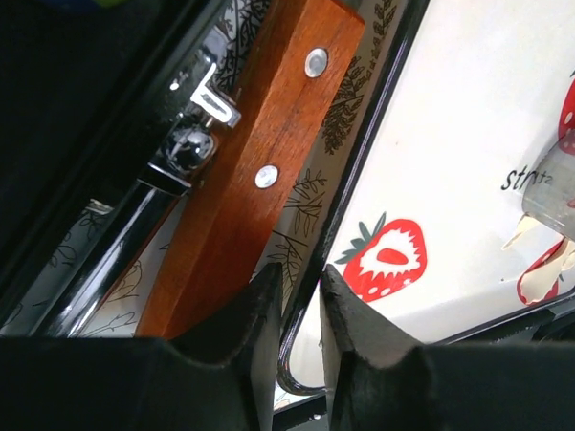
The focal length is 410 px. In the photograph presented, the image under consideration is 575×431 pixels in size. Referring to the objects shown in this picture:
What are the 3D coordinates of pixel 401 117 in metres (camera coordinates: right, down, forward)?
(0.039, -0.033, 0.138)

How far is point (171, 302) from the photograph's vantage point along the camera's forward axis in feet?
0.366

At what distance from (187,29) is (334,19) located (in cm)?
4.8

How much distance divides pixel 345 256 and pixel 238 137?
81 millimetres

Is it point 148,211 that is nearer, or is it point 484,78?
point 148,211

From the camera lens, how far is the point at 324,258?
14.2cm

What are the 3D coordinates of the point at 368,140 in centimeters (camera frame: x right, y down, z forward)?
(2.6, -2.4, 13.2)

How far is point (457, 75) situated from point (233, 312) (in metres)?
0.111

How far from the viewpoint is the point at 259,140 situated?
0.098 metres

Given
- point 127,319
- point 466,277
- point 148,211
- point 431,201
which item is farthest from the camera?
point 466,277

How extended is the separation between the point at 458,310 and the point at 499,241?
2.06 inches

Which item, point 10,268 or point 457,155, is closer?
point 10,268

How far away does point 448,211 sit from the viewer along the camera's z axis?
7.35 inches

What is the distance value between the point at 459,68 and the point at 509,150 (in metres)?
0.067

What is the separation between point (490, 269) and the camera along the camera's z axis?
0.819 ft

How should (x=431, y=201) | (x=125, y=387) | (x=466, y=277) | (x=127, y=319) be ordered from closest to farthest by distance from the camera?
1. (x=125, y=387)
2. (x=127, y=319)
3. (x=431, y=201)
4. (x=466, y=277)

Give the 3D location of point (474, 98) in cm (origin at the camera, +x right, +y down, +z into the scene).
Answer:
(7.1, -4.4, 15.3)

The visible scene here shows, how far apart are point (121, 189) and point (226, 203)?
3.9 centimetres

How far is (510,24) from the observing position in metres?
0.141

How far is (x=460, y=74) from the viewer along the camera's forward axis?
5.57 inches

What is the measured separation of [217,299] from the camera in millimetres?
117

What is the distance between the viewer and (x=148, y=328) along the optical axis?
118 millimetres
